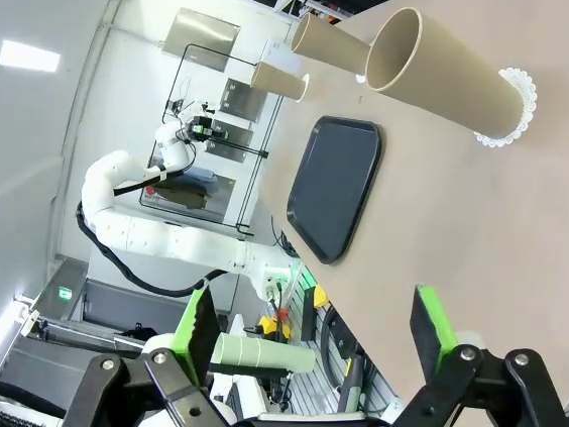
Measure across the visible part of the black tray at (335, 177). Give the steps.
Real size: about 26.2 cm
Opposite edges: (310, 249), (353, 120)
Size in the image = sqrt((353 - 310)^2 + (249 - 120)^2) = 136 px
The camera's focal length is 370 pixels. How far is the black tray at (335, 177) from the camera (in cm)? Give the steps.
Distance = focal length * real size / size in the image = 370 * 26.2 / 136 = 71.3 cm
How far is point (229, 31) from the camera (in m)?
4.139
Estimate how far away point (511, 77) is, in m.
0.355
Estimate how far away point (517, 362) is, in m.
0.084
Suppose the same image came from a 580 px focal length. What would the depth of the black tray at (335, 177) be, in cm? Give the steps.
Distance = focal length * real size / size in the image = 580 * 26.2 / 136 = 111.7 cm
